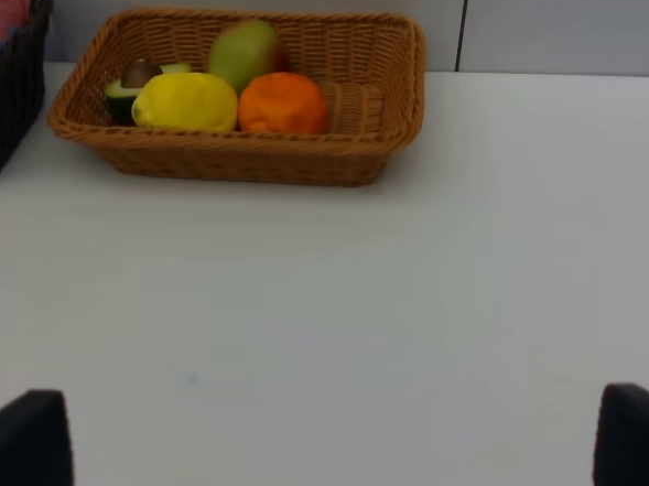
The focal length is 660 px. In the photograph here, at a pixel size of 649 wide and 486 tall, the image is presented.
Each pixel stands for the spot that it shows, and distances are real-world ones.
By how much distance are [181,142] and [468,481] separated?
0.310 metres

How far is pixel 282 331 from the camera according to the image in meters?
0.459

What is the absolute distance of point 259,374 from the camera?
0.435 meters

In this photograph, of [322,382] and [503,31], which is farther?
[503,31]

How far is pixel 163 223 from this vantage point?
1.761 feet

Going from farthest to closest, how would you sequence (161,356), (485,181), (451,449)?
(485,181) → (161,356) → (451,449)

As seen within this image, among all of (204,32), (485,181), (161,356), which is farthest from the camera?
(204,32)

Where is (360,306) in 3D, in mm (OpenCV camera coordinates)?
(26, 46, 474)

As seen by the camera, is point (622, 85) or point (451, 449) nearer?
point (451, 449)

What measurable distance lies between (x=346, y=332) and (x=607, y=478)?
34.4 centimetres

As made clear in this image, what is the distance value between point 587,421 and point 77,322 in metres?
0.343

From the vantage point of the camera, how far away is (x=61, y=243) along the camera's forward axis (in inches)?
20.56

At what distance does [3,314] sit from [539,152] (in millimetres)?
454

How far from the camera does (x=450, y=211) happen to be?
0.542 m

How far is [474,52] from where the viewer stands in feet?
2.163

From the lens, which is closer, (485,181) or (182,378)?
(182,378)

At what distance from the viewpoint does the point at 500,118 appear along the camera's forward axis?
62.9 centimetres

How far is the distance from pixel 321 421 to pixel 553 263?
0.216 meters

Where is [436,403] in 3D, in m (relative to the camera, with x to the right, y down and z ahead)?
(0.071, 0.101, 0.419)

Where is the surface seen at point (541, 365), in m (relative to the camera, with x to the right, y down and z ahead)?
(0.142, 0.080, 0.438)

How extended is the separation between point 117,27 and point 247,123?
0.188 meters

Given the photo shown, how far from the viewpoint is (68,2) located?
2.149 ft

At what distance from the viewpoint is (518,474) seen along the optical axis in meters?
0.386
